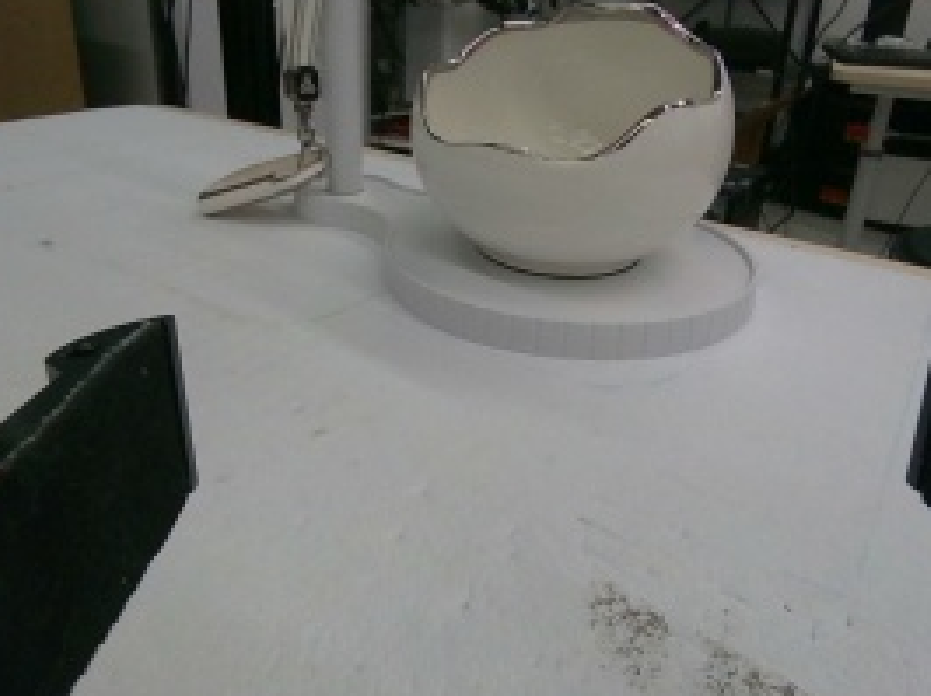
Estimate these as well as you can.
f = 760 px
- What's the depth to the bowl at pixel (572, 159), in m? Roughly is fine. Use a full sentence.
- The bowl at pixel (572, 159) has a depth from the camera of 0.27 m.
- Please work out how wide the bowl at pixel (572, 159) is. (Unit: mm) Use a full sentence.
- The bowl at pixel (572, 159) measures 123 mm across.
